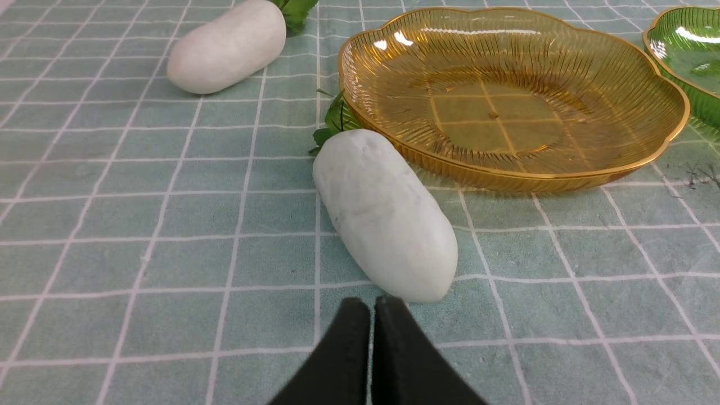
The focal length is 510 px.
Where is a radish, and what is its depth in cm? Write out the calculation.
Location: (391, 224)
Edge pixels: (345, 246), (424, 187)
Apparent span = sqrt((424 - 345)**2 + (246 - 187)**2) = 99 px
Real span ~ 5.1 cm
Depth = focal length * real span / apparent span = 510 * 5.1 / 99 = 26.3 cm
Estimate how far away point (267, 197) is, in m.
0.326
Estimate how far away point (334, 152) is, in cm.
28.3
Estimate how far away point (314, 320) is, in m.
0.256
